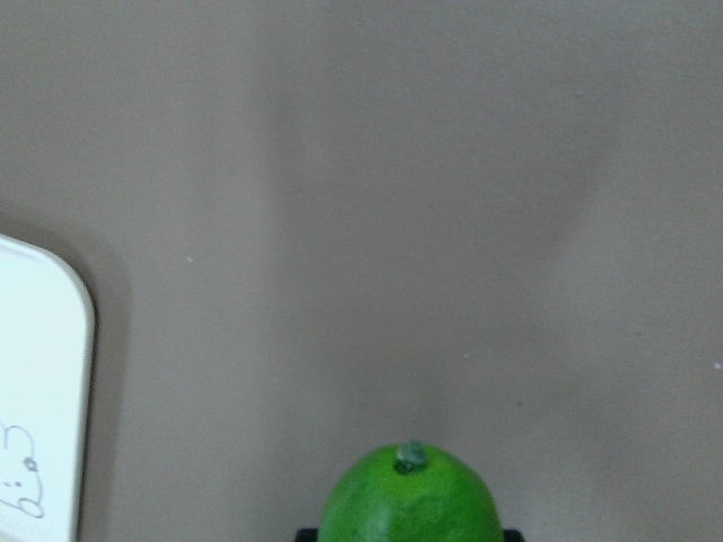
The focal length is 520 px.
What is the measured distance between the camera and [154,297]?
27.3 centimetres

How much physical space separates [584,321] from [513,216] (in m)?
0.055

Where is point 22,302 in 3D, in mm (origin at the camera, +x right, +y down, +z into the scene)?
(-191, 18, 291)

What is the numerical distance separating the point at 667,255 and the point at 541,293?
0.166ft

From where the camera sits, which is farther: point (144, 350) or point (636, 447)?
point (144, 350)

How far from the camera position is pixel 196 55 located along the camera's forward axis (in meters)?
0.236

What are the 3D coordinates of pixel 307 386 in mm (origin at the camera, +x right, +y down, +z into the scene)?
(-28, 60, 265)

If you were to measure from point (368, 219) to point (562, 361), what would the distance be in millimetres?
107

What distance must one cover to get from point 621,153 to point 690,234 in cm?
4.2

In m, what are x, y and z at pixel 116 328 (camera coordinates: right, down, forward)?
(-0.134, 0.032, 0.284)

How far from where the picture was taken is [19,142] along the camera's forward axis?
270 millimetres

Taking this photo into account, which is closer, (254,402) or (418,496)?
(418,496)

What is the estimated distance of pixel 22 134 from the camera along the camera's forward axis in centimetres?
26.9

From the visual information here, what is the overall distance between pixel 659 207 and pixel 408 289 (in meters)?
0.108

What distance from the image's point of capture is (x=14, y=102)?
265mm

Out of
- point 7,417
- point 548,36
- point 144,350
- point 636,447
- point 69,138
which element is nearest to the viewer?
point 548,36

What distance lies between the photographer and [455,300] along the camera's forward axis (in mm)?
236

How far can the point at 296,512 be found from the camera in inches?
11.28

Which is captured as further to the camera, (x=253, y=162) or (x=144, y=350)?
(x=144, y=350)

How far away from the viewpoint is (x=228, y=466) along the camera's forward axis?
29.0 centimetres

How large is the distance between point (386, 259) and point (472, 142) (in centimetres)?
6.3

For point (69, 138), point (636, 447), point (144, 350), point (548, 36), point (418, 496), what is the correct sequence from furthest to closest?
point (144, 350) → point (69, 138) → point (636, 447) → point (548, 36) → point (418, 496)

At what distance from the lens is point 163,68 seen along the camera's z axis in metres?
0.241
